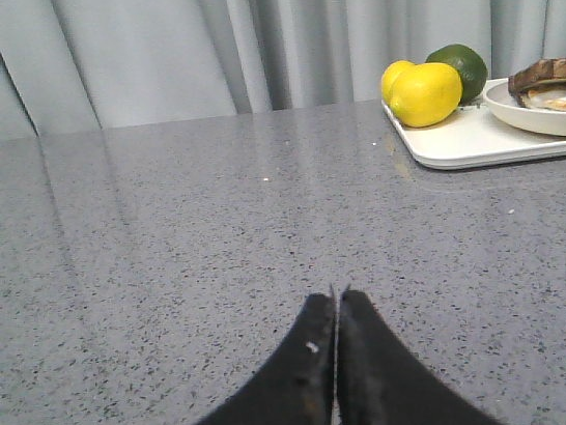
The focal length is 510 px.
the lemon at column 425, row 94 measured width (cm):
7.4
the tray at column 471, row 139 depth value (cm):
48.4
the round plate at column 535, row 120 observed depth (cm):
44.7
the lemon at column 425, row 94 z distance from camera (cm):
50.7
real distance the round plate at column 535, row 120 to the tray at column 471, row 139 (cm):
6.0
